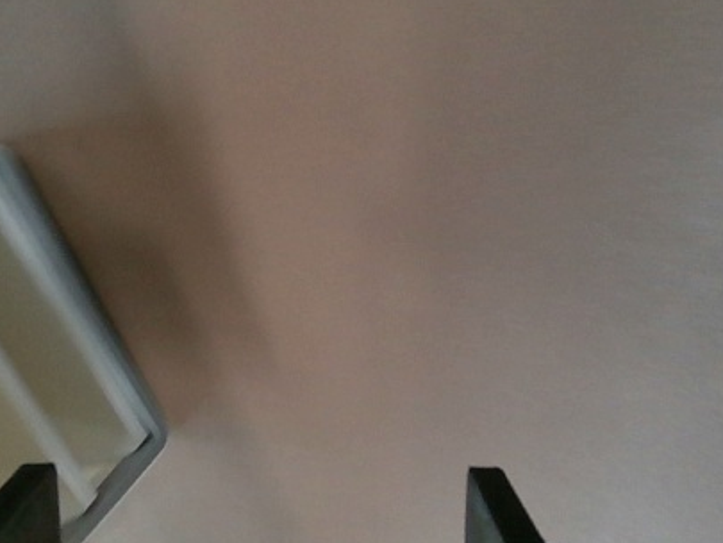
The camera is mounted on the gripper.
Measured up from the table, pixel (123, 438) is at 3 centimeters.
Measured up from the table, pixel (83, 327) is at 2 centimeters.
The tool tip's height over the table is 19 centimeters.
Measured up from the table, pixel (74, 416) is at 5 centimeters.
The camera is 26 centimeters above the table.
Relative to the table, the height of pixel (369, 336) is 0 centimeters.
